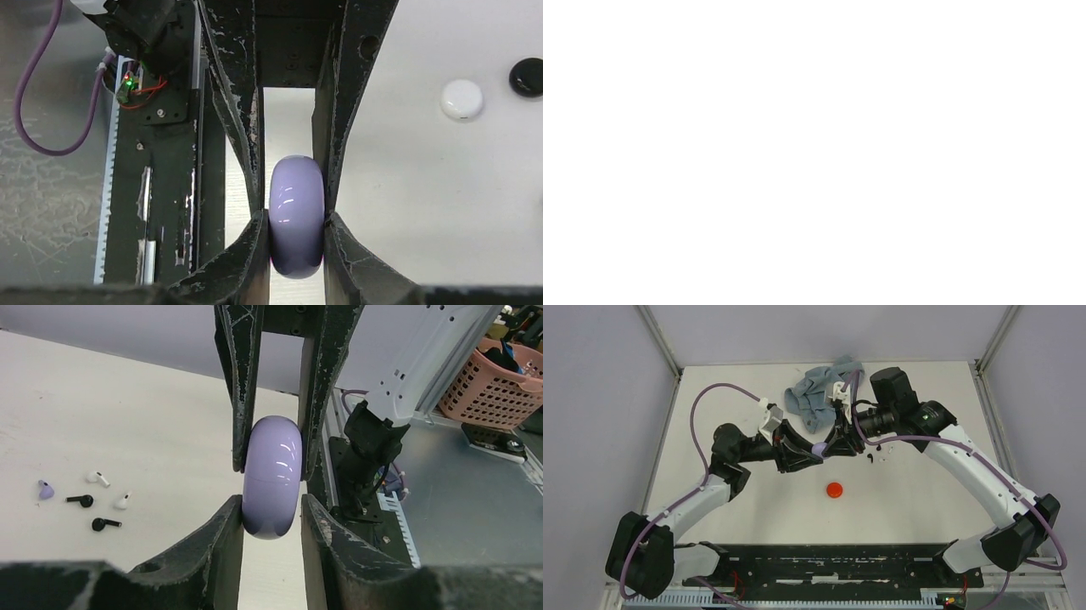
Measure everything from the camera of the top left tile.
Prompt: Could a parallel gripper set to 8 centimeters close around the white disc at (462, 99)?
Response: yes

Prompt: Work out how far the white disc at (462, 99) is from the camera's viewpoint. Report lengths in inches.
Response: It's roughly 17.3 inches from the lens.

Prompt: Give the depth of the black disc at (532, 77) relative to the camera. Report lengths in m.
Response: Depth: 0.433 meters.

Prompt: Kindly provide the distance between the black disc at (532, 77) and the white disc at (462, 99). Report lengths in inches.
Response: That's roughly 3.3 inches.

